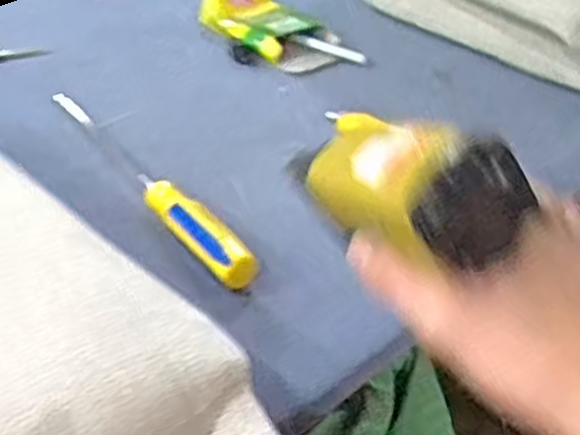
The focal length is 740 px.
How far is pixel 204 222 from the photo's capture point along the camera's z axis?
1.643 ft

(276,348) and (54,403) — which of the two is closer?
(54,403)

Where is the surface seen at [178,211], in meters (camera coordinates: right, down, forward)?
(-0.078, -0.004, 0.515)

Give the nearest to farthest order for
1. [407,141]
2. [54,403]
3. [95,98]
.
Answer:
1. [407,141]
2. [54,403]
3. [95,98]

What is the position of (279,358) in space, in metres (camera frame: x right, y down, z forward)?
(-0.006, 0.086, 0.450)

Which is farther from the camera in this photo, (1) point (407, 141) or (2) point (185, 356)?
(2) point (185, 356)

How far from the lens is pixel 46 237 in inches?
16.09

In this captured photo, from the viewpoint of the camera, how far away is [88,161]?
1.947ft

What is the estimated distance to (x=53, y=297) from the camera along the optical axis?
1.237ft

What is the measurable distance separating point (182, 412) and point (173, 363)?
0.080ft

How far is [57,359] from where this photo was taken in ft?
1.147

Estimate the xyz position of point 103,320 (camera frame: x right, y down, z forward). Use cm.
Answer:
(-9.4, 5.2, 36.9)

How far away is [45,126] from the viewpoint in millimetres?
632

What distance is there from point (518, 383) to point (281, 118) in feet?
1.435

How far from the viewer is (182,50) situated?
77.1 centimetres

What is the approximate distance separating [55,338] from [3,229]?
86 millimetres

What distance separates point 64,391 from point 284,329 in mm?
166

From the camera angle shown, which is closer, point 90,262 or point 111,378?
point 111,378

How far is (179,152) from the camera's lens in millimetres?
619

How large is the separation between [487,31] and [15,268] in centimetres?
59.6

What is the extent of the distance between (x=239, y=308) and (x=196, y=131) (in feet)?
0.751

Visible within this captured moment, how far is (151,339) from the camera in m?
0.366

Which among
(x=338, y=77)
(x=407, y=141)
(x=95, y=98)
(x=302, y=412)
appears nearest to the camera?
(x=407, y=141)
